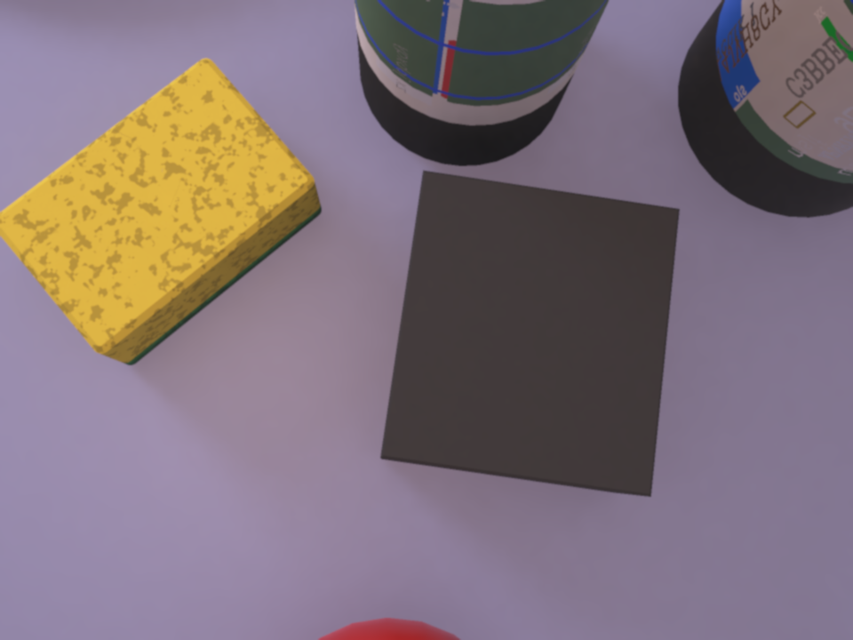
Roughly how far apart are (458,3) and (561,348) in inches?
4.23

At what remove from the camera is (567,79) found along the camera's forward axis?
0.29 meters

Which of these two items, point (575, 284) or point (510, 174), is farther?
point (510, 174)

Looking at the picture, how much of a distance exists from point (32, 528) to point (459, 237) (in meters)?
0.17

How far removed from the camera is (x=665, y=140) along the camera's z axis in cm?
33.2

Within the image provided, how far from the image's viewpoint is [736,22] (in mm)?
279

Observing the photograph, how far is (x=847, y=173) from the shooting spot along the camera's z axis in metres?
0.28

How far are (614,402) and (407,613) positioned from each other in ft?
0.33

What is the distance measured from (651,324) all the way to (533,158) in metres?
0.09

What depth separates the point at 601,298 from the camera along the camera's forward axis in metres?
0.28

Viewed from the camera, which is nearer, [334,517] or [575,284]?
[575,284]

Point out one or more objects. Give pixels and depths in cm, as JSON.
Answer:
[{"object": "box", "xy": [533, 335], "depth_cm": 27.4}]

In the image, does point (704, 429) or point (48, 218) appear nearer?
point (48, 218)

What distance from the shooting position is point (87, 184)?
28.5 centimetres

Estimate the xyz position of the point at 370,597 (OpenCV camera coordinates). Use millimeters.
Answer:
(-18, 92, 302)

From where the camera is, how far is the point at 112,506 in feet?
1.00

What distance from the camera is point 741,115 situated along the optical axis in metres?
0.29

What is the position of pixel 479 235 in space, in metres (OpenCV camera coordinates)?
(0.016, -0.026, 0.279)
